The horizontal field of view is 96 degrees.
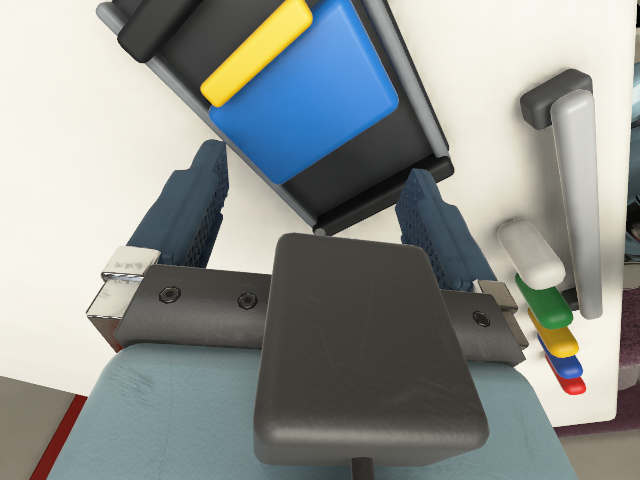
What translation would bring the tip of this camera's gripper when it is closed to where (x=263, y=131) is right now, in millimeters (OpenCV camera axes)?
(-30, -27, 4)

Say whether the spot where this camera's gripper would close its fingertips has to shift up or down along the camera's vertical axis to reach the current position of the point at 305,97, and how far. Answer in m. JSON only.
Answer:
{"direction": "up", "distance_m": 0.039}

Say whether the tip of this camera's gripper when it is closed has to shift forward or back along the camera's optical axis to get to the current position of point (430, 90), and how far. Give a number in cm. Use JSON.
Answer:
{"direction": "forward", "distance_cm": 2.2}

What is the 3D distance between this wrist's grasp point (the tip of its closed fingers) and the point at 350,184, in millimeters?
67

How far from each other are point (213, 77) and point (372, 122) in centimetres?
8.2

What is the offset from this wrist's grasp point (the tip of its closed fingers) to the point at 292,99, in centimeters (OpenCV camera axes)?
(-1.3, -3.8, -0.8)

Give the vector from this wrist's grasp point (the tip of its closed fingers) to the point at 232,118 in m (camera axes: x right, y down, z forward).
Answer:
(-0.046, -0.032, -0.001)

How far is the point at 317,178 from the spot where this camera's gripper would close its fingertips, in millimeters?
59

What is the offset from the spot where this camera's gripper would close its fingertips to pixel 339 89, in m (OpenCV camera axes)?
(0.011, -0.042, -0.012)

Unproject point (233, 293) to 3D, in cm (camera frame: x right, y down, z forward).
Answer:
(-2.1, 1.3, 7.0)

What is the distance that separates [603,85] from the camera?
0.573ft

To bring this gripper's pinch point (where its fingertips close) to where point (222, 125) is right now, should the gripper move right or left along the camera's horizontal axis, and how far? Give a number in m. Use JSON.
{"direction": "left", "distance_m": 0.052}

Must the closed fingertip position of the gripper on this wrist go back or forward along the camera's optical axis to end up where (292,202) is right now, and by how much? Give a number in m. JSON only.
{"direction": "forward", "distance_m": 0.060}

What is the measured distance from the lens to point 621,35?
15.9cm

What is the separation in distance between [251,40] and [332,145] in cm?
6.5

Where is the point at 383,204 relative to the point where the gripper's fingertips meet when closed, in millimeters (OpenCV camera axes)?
(47, 8, 53)

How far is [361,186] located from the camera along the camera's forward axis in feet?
0.71

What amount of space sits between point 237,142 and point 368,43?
0.08 m

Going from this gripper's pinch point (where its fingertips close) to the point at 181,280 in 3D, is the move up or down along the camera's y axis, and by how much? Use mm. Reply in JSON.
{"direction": "down", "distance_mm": 43}

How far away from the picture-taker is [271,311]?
4.5 centimetres
